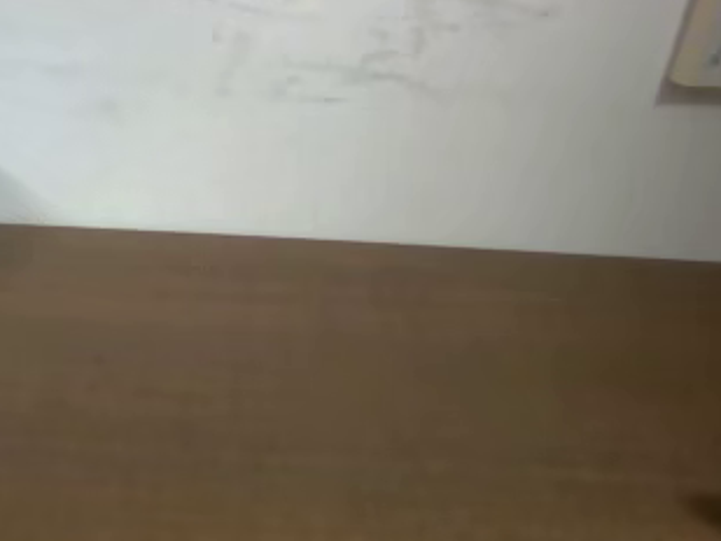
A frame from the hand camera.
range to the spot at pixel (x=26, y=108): 55.9 centimeters.
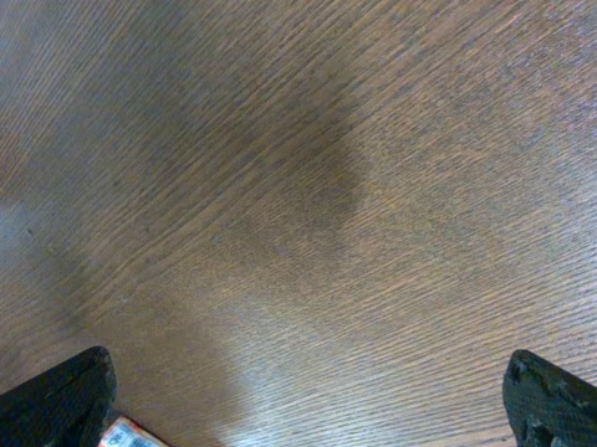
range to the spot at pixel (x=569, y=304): 15.1 centimeters.
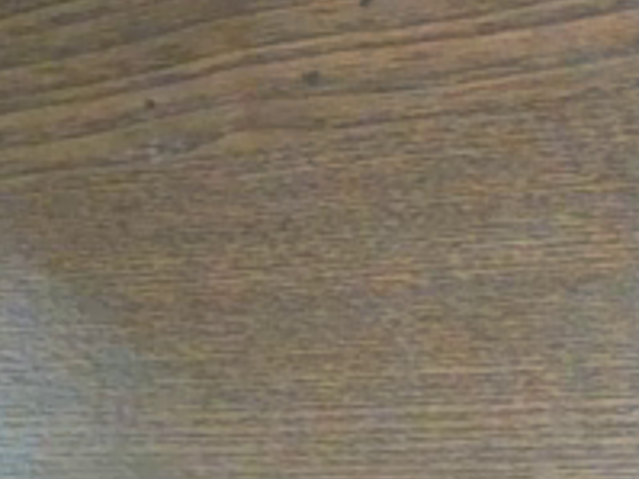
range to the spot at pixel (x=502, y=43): 19.8 centimeters.
